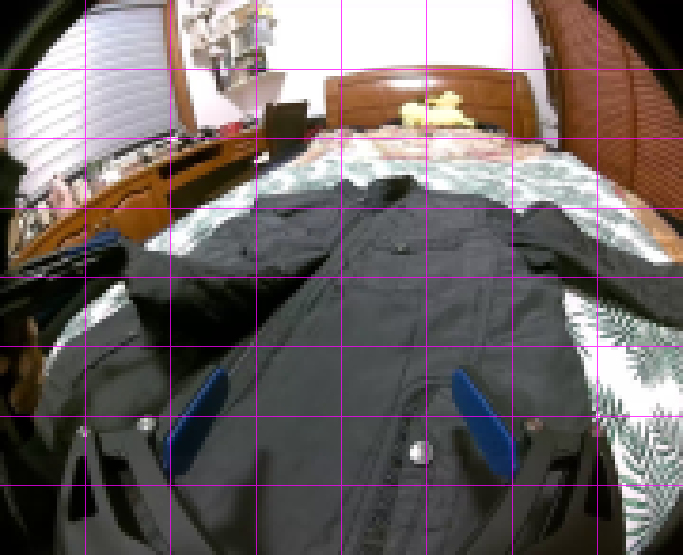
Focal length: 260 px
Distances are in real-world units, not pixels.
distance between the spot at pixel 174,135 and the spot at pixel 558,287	2098 millimeters
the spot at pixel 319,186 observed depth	573 millimeters
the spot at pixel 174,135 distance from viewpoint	1369 millimeters
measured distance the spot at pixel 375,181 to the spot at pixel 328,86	1595 millimeters
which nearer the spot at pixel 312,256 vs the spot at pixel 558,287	The spot at pixel 558,287
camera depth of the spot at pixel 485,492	78 millimeters
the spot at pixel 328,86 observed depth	1431 millimeters
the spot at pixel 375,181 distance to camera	389 millimeters
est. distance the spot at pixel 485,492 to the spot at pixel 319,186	600 millimeters
